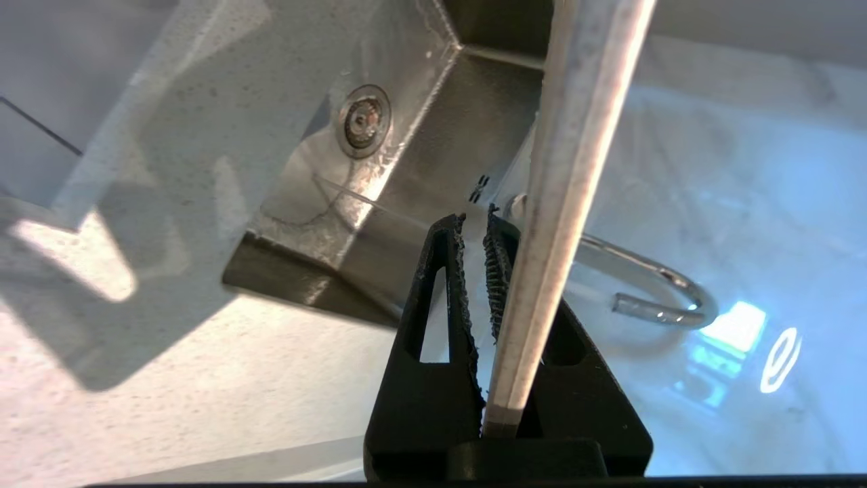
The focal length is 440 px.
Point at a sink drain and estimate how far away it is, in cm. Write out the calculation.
Position in the image: (366, 112)
Edges: (347, 154), (380, 89)
Apparent size = √((380 - 347)² + (154 - 89)²) = 73 px
True size ≈ 11.5 cm
Depth = focal length × true size / apparent size = 440 × 11.5 / 73 = 69.3 cm
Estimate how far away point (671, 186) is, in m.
0.703
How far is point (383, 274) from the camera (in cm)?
74.3
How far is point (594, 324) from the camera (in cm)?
68.4
